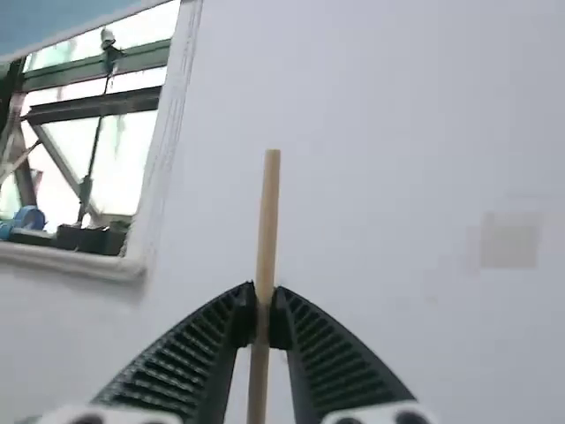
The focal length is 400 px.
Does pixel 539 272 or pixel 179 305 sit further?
pixel 179 305

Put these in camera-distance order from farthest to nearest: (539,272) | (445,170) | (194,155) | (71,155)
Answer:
1. (71,155)
2. (194,155)
3. (445,170)
4. (539,272)

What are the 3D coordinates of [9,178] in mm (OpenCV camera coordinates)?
(-762, -90, 1075)

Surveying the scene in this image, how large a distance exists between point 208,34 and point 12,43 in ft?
2.496

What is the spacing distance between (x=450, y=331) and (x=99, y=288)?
1.890 ft

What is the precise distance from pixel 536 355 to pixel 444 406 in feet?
0.356

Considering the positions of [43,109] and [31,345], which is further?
[43,109]

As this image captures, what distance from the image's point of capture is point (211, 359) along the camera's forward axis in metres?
0.092

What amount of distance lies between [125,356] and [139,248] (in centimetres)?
17.0

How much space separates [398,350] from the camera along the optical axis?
0.462 m

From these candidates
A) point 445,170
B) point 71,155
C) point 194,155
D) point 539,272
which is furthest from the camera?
point 71,155

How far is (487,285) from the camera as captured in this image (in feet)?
1.417

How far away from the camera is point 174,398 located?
0.080 meters

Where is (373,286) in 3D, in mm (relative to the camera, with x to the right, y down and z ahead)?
(100, 91, 487)

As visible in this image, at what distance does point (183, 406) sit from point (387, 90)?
1.664 feet

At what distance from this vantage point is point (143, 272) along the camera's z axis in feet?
2.146

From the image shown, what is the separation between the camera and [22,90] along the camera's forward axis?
1.171 meters

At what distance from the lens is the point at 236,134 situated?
0.630m

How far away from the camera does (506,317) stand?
41.9 cm

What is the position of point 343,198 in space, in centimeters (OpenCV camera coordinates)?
(6.8, -1.8, 52.2)

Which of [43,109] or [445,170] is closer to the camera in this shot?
[445,170]

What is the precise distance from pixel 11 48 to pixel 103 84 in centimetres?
38.9

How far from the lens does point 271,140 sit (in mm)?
594
